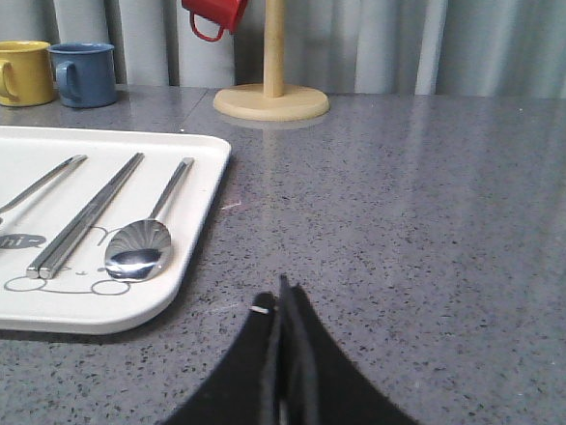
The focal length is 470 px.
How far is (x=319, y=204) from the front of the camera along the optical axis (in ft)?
1.176

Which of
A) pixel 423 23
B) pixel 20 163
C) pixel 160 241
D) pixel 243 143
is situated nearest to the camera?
pixel 160 241

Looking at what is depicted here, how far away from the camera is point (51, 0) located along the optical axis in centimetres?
66.1

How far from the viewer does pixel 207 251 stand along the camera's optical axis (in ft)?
0.970

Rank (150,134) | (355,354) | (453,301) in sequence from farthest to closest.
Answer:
(150,134) > (453,301) > (355,354)

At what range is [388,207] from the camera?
0.359 m

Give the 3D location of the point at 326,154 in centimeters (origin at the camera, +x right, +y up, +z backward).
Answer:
(4.2, 5.6, -45.8)

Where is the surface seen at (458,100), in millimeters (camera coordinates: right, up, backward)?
(241, 154, -660)

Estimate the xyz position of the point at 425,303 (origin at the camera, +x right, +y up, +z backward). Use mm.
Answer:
(76, -48, -257)

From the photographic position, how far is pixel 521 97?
2.279 feet

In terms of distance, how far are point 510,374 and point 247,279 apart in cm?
13.6

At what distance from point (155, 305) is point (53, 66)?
459 mm

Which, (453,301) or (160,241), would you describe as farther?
(160,241)

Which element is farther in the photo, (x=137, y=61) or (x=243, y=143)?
(x=137, y=61)

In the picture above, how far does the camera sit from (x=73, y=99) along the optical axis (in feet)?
1.846

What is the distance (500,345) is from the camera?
0.760 ft

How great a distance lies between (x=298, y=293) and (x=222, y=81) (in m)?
0.618

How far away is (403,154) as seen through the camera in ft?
1.523

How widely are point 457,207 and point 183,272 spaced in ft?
0.711

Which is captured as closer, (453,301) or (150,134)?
(453,301)

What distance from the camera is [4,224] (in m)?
0.315

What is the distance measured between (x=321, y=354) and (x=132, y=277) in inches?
7.97

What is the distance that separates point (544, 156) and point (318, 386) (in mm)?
471
